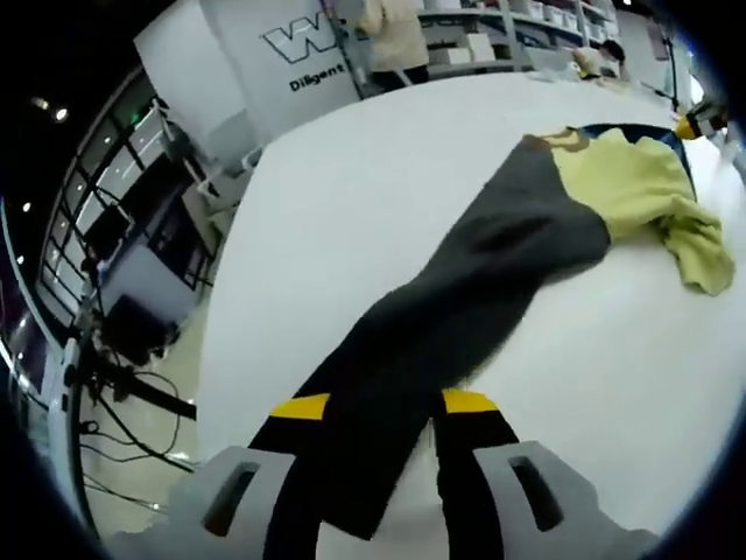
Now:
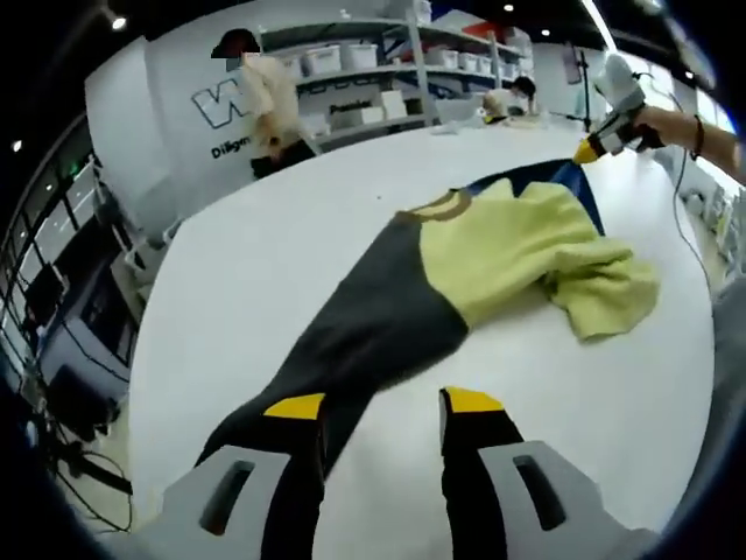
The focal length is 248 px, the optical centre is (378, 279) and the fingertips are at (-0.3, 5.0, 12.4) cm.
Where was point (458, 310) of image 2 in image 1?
[604, 221]
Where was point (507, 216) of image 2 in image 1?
[628, 158]
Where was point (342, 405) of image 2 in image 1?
[496, 300]
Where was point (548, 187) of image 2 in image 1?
[658, 144]
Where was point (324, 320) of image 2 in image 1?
[479, 212]
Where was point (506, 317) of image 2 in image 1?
[635, 244]
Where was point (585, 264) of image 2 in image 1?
[692, 217]
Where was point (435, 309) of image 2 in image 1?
[586, 215]
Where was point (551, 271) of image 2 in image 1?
[667, 215]
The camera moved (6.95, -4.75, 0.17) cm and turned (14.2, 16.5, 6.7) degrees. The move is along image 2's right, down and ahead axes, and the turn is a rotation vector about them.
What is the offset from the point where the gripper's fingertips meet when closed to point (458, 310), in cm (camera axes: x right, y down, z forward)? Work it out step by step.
Same point in image 1: (604, 221)
Lens distortion: too large to triangulate
Estimated depth ≈ 18.8 cm
Right of the camera ≈ 6.3 cm
Down from the camera ≈ 2.5 cm
From the fingertips = (right, down, depth) - fingertips = (6.3, 2.5, 18.8) - (-0.3, 5.0, 12.4) = (6.6, -2.5, 6.4) cm
Between the fingers? no
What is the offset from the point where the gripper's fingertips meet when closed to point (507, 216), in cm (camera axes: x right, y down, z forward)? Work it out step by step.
Same point in image 1: (628, 158)
Lens distortion: too large to triangulate
Estimated depth ≈ 23.5 cm
Right of the camera ≈ 13.9 cm
Down from the camera ≈ -6.8 cm
From the fingertips = (right, down, depth) - fingertips = (13.9, -6.8, 23.5) - (-0.3, 5.0, 12.4) = (14.2, -11.8, 11.1) cm
Between the fingers? no
